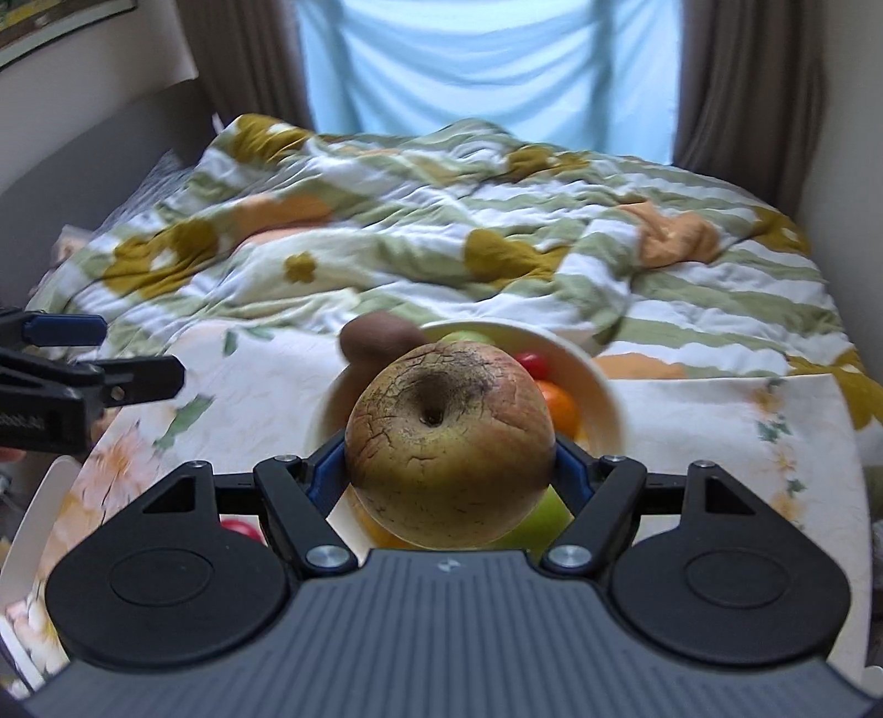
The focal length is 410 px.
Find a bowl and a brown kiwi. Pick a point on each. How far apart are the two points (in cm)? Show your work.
Bowl: at (574, 372), depth ≈ 26.3 cm
Brown kiwi: at (372, 340), depth ≈ 24.1 cm
Difference across the image ≈ 13.0 cm
Depth difference = 26.3 - 24.1 = 2.2 cm
Total distance = √(difference across the image² + depth difference²) = √(13.0² + 2.2²) = 13.2 cm
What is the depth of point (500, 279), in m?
0.638
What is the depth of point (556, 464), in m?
0.110
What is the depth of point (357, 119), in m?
1.359
